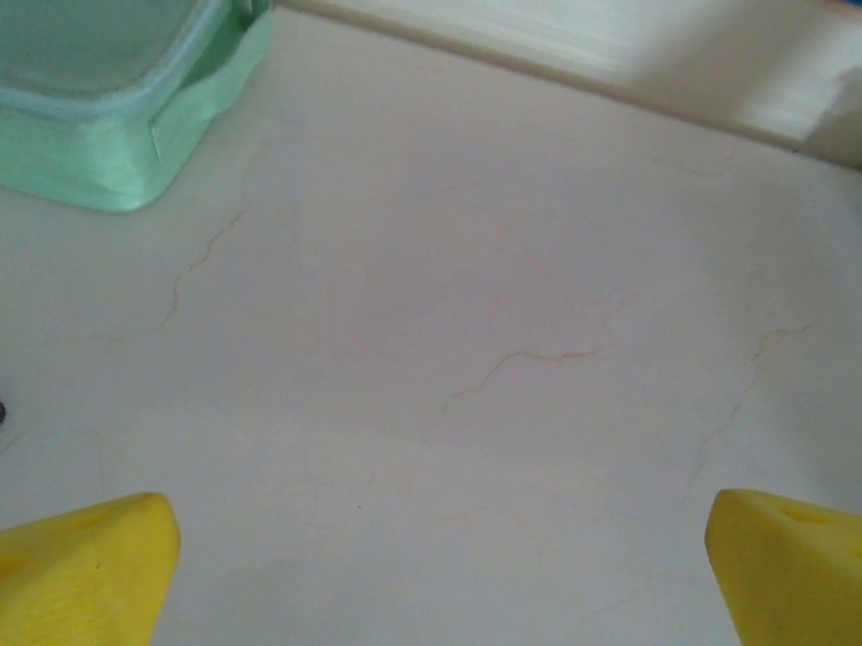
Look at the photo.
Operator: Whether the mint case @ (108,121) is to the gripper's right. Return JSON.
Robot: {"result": false}
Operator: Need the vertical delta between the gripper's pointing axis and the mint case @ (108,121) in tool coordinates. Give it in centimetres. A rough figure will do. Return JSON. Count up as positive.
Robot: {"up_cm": 5}
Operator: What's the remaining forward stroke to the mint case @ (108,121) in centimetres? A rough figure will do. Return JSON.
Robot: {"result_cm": 22}
